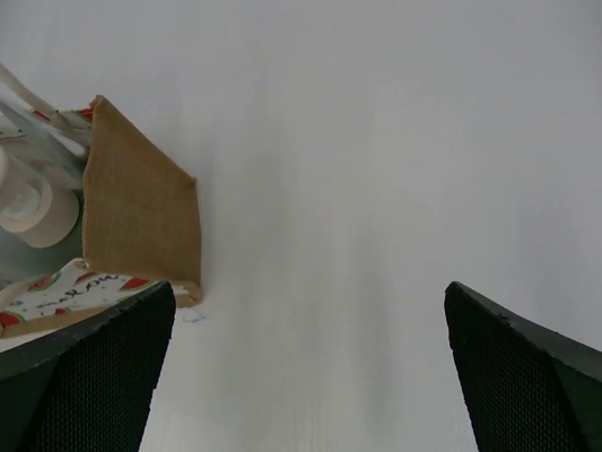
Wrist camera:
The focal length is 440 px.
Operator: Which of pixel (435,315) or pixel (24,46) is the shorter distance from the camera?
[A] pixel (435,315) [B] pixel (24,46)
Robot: A
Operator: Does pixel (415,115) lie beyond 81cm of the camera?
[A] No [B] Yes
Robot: A
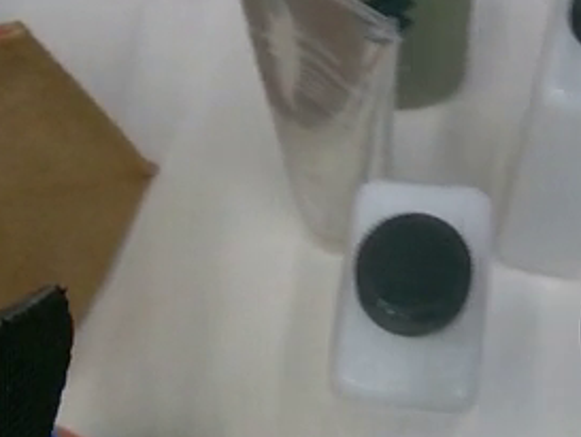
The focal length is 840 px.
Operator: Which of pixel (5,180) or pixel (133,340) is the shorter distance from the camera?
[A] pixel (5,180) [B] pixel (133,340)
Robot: A
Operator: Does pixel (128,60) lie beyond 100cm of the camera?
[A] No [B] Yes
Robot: A
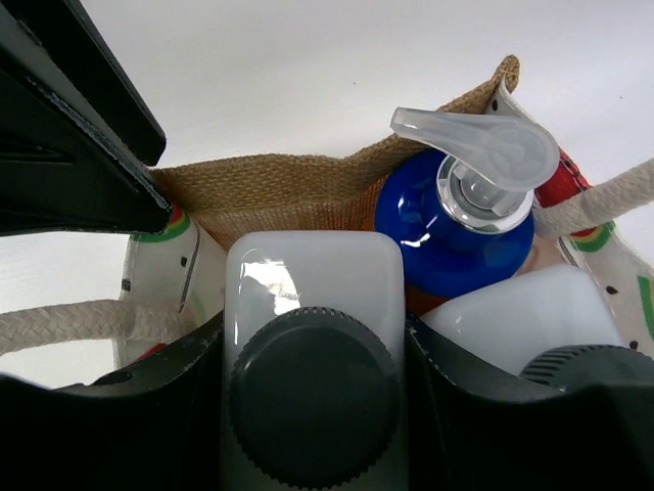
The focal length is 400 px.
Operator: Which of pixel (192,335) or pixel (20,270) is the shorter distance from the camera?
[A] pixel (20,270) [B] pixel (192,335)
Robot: B
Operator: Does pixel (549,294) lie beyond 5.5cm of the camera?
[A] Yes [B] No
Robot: A
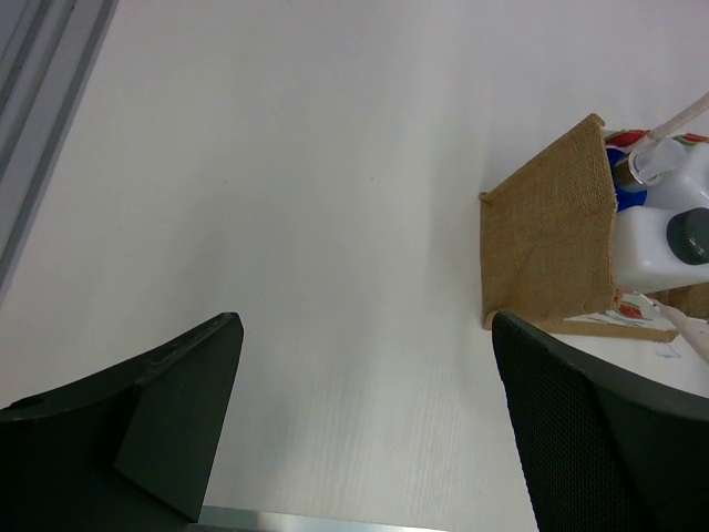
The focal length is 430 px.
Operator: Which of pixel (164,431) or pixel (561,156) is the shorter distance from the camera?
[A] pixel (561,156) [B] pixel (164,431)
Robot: B
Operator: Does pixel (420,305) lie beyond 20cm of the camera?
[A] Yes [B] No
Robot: A
